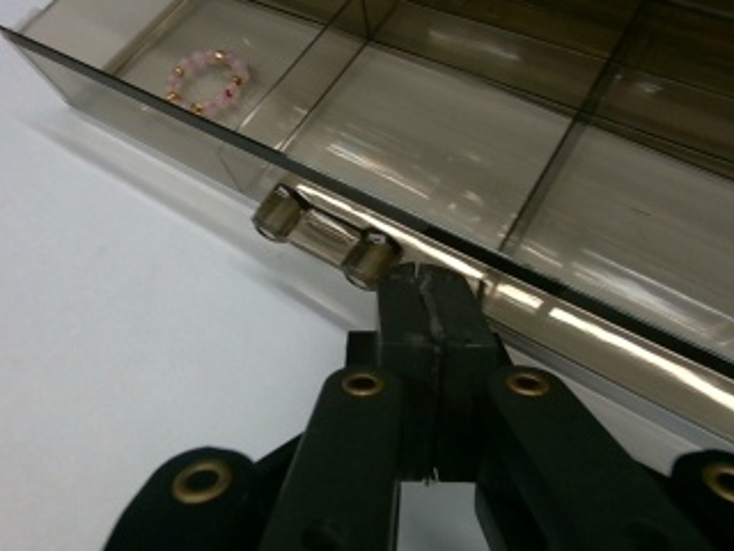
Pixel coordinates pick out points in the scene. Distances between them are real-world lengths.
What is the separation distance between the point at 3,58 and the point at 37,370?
0.132m

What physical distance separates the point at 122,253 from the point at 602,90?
14.2 centimetres

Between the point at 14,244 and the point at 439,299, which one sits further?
the point at 14,244

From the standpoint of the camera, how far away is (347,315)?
0.121m

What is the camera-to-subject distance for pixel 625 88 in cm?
13.8

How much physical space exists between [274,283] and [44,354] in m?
0.062

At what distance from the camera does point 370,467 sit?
0.180 ft

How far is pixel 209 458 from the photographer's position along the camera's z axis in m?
0.061

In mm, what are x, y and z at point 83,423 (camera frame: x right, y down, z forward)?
(-68, 35, 119)

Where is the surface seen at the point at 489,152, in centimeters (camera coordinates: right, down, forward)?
(3.4, -3.4, 13.7)

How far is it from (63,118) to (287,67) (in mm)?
78

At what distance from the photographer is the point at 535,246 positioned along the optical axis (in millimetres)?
122

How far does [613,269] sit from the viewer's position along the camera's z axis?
4.61 inches

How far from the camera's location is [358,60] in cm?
15.9

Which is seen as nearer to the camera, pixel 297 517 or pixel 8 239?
pixel 297 517

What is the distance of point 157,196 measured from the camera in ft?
0.482

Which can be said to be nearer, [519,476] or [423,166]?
[519,476]
